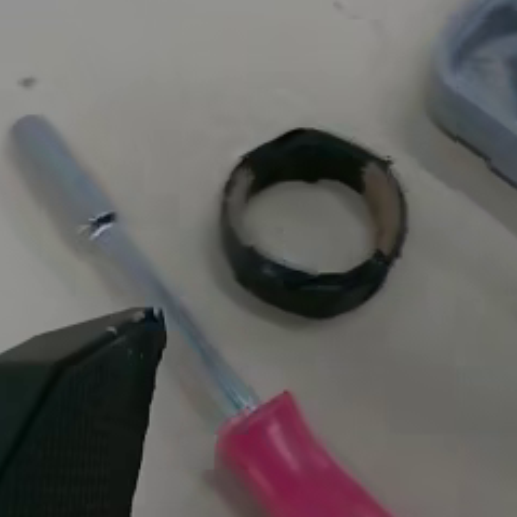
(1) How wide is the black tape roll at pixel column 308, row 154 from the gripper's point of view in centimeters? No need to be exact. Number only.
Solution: 4
